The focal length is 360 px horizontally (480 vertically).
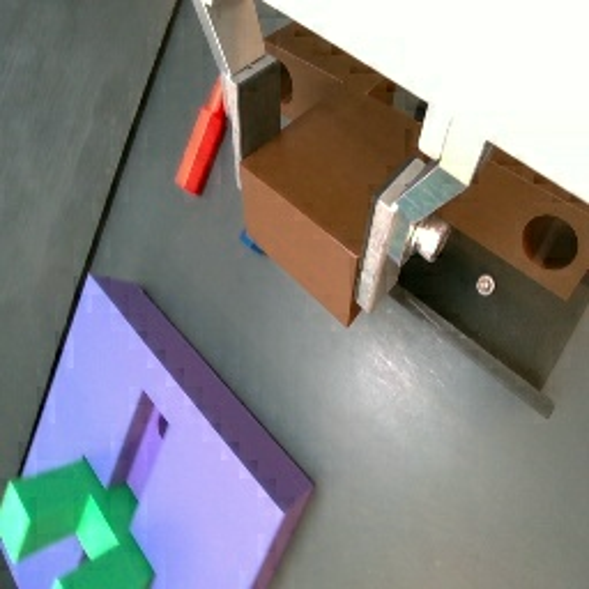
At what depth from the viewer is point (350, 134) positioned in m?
0.172

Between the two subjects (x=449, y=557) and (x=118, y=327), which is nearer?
(x=449, y=557)

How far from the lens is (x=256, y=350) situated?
0.978 ft

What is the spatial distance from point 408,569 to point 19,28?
0.464m

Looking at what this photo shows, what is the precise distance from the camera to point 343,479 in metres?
0.259

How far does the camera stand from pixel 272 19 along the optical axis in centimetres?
31.2

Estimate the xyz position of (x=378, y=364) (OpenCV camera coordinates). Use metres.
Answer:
(0.064, 0.036, 0.253)

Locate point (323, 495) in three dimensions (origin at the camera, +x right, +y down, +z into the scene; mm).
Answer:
(26, 110, 264)

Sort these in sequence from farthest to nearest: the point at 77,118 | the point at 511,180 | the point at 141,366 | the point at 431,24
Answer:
the point at 77,118
the point at 141,366
the point at 511,180
the point at 431,24

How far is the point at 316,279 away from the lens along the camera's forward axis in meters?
0.154

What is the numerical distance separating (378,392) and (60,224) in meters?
0.345

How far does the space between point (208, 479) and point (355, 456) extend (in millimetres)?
104

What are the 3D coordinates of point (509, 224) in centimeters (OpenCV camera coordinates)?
(10.3, -2.5, 16.6)

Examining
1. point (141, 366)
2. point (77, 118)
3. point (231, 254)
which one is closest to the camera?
point (141, 366)

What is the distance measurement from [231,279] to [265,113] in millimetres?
165

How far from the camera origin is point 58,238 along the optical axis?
38.0cm

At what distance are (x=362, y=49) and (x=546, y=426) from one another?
0.693 feet

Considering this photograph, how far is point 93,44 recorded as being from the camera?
1.134ft

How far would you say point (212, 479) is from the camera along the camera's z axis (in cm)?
24.5

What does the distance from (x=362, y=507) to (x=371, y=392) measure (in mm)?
61

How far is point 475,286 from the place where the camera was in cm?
22.2

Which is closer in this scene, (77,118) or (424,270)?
(424,270)

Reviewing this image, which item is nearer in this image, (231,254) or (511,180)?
(511,180)
